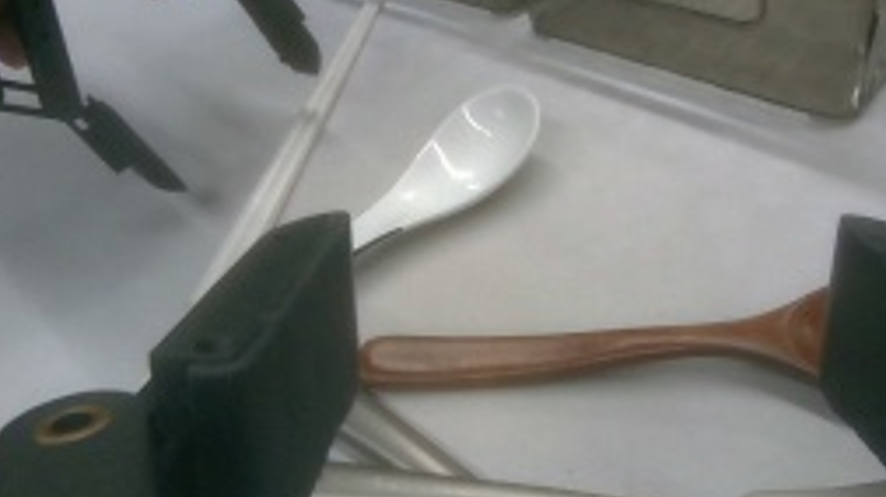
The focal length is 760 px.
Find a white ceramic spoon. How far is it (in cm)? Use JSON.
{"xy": [478, 148], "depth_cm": 27.2}
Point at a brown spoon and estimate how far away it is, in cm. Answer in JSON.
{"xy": [775, 337], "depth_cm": 19.4}
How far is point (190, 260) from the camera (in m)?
0.274
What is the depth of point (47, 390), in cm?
23.9
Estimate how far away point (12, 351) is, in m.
0.255
